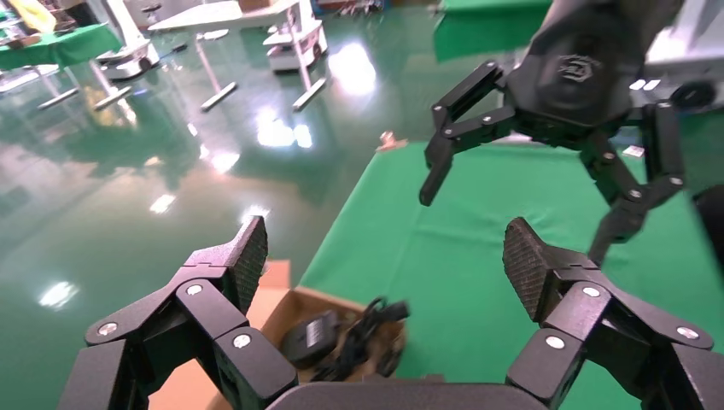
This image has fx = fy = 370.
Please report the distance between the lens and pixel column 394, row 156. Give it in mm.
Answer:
Approximately 869 millimetres.
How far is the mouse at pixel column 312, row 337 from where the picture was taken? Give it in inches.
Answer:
Approximately 18.6 inches.
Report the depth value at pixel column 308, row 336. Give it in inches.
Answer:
Approximately 18.7 inches.
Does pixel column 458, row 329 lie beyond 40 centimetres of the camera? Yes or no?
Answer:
Yes.
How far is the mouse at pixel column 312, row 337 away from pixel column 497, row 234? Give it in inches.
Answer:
Approximately 14.1 inches.
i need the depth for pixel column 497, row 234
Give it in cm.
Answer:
Approximately 63.5 centimetres.
